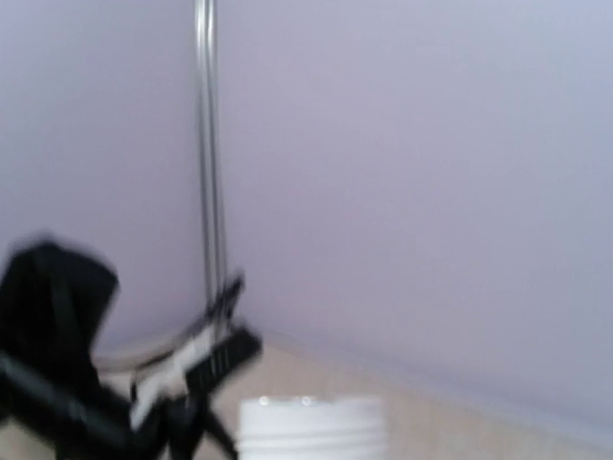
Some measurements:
Along the camera's viewing axis, pixel <29, 336> is 13 inches out.
Along the camera's viewing axis, pixel <131, 42> is 36 inches out.
Along the camera's viewing axis, pixel <444, 424> is 26 inches out.
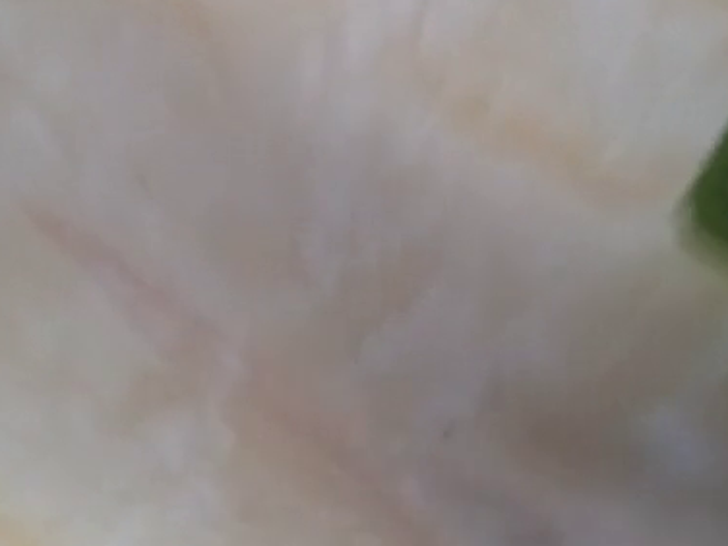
Along the camera's viewing axis, pixel <713, 531> is 7 inches out.
Along the camera's viewing axis, pixel <159, 124> is 9 inches out.
Along the camera's viewing axis, pixel <70, 289> is 9 inches out.
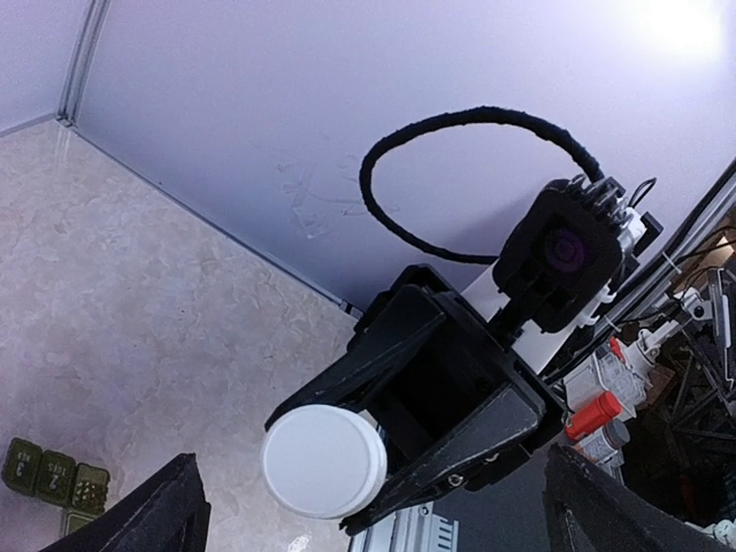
Along the camera's viewing axis, pixel <561, 475> is 3 inches out.
Along the camera's viewing axis, pixel <344, 171> is 23 inches out.
Along the camera's viewing axis, pixel <513, 419> is 5 inches out.
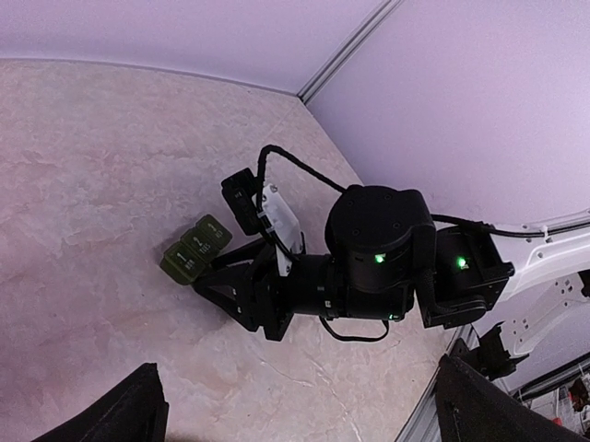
Along the camera's viewing axis, pixel <481, 33> is 23 inches out.
Along the camera's viewing axis, pixel <368, 350> is 17 inches out.
Along the camera's viewing axis, pixel <73, 330> is 9 inches out.
